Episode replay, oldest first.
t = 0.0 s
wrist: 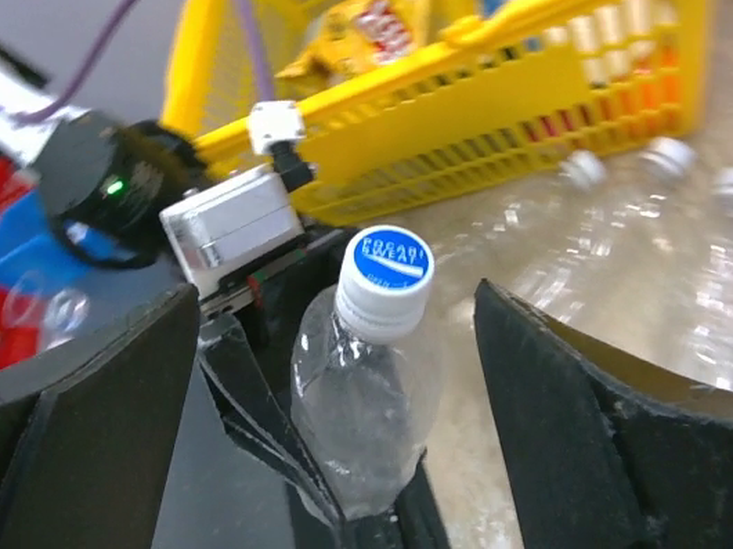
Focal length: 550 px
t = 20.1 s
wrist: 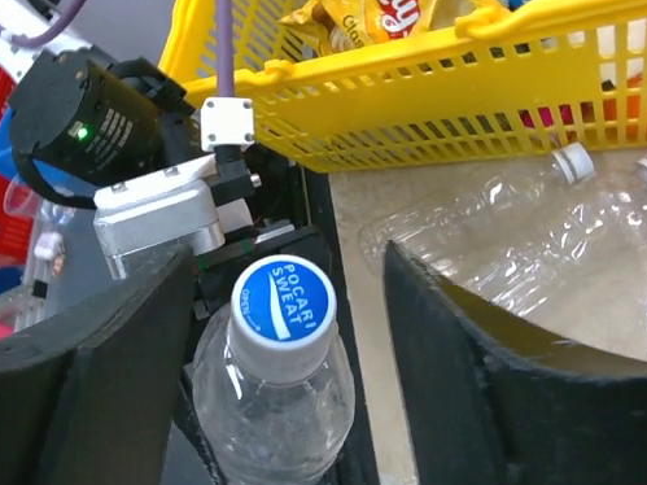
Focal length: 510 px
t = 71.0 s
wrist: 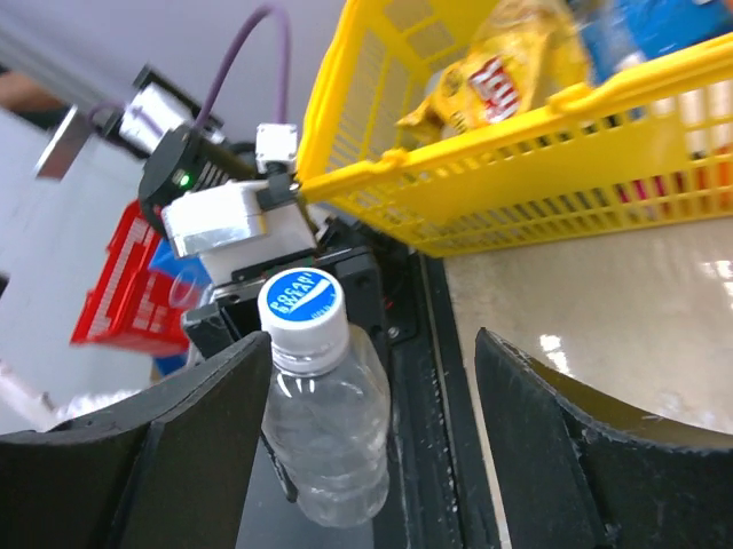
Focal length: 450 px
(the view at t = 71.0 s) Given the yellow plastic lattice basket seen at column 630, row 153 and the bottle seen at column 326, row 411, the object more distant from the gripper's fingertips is the yellow plastic lattice basket.
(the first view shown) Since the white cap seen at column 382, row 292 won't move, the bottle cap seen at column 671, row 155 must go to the left in the image to meet it.
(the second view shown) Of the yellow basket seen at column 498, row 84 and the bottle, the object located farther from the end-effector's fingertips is the bottle.
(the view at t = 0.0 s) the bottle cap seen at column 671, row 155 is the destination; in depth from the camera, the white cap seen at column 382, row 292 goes farther
